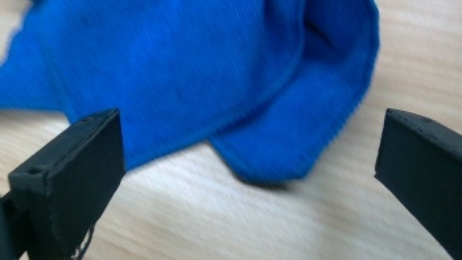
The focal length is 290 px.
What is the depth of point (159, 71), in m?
0.136
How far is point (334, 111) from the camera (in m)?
0.132
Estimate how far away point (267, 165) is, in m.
0.121
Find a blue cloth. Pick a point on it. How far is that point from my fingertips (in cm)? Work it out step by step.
Where the fingertips would meet: at (247, 123), depth ≈ 11.2 cm
Blue cloth: at (213, 37), depth ≈ 13.4 cm
Ahead = object depth - fingertip depth = 13.4 - 11.2 = 2.2 cm
Right of the fingertips ≈ -1.4 cm
Down from the fingertips ≈ -3.8 cm
Straight-line distance = √(ahead² + right² + down²) = √(2.2² + (-1.4)² + (-3.8)²) = 4.6 cm
